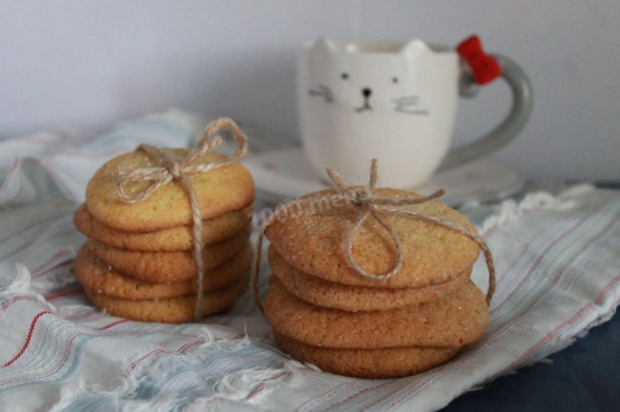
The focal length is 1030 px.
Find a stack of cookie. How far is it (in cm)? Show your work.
Location: (373, 307)
Edges: (272, 278), (485, 303)
Size in pixels = sqrt((485 - 272)^2 + (303 - 278)^2) = 214 px
Real size: about 7.4 cm
Distance from the camera = focal length * real size / size in pixels = 1030 * 7.4 / 214 = 35.6 cm
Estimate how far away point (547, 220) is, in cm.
47.5
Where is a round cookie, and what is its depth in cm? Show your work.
Location: (379, 323)
Edges: (268, 321), (485, 323)
Size in pixels = sqrt((485 - 268)^2 + (323 - 321)^2) = 217 px
Real size: about 7.5 cm
Distance from the camera = focal length * real size / size in pixels = 1030 * 7.5 / 217 = 35.6 cm
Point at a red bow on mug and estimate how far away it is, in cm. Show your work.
Location: (479, 60)
Edges: (464, 40), (493, 79)
Size in pixels = sqrt((493 - 464)^2 + (79 - 40)^2) = 49 px
Real size: about 2.4 cm
Distance from the camera = focal length * real size / size in pixels = 1030 * 2.4 / 49 = 50.4 cm
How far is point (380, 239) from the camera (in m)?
0.354
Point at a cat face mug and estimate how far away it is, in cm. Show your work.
Location: (396, 107)
Edges: (299, 111), (530, 102)
Size in pixels = sqrt((530 - 299)^2 + (111 - 102)^2) = 231 px
Real size: about 10.9 cm
Distance from the camera = focal length * real size / size in pixels = 1030 * 10.9 / 231 = 48.6 cm
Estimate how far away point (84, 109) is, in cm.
62.1
